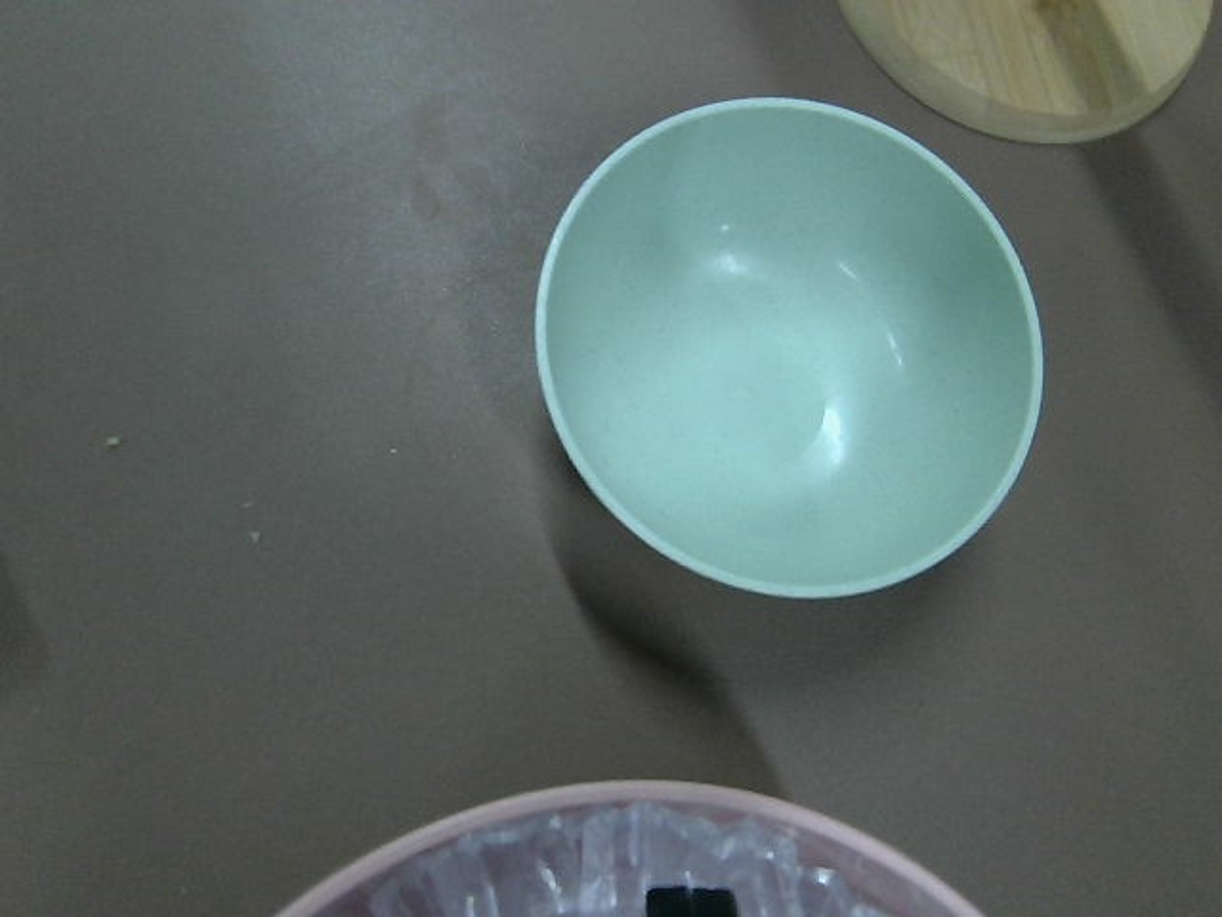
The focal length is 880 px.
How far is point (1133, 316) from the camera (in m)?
0.31
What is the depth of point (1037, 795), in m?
0.27
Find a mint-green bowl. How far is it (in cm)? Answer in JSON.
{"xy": [787, 325], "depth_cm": 28.5}
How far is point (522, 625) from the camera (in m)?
0.26
